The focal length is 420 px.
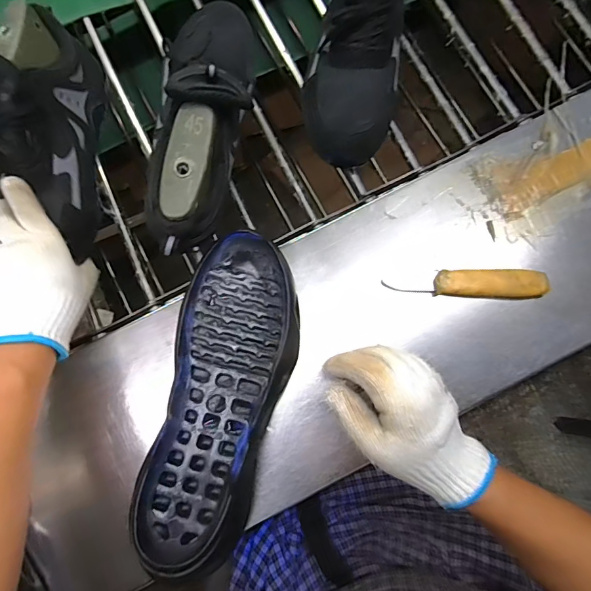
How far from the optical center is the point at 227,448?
0.399 metres

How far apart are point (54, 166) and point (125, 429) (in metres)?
0.281

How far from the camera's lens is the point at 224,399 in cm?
40.7

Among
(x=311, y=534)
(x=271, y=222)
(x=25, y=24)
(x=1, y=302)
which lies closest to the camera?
(x=1, y=302)

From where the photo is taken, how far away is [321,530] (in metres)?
0.511

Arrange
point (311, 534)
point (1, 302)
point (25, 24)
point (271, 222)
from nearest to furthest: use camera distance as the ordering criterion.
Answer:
point (1, 302), point (25, 24), point (311, 534), point (271, 222)

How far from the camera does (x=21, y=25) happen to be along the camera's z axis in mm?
402

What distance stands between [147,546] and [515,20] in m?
0.720

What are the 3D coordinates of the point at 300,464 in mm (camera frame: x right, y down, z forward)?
(5, 166, 409)

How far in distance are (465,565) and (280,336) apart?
0.342 meters

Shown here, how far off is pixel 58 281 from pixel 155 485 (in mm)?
210

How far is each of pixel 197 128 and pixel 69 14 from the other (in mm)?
345

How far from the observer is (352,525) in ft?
1.757

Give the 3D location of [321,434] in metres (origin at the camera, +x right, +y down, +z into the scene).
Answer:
(0.026, 0.139, 0.417)

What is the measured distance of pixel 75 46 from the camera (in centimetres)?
45.4

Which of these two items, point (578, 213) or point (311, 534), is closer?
point (578, 213)

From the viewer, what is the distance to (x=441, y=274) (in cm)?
43.5

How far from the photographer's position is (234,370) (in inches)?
16.26

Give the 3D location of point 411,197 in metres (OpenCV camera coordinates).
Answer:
(0.127, -0.108, 0.461)

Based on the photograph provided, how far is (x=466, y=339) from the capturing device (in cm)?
43.3

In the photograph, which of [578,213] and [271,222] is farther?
[271,222]

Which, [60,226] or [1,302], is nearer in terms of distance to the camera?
[1,302]

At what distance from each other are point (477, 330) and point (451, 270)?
67 mm
